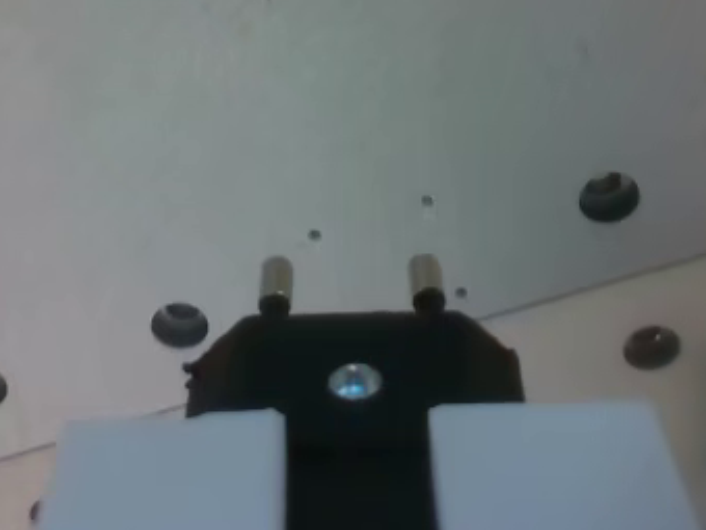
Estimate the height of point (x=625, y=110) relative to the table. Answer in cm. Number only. 0.0
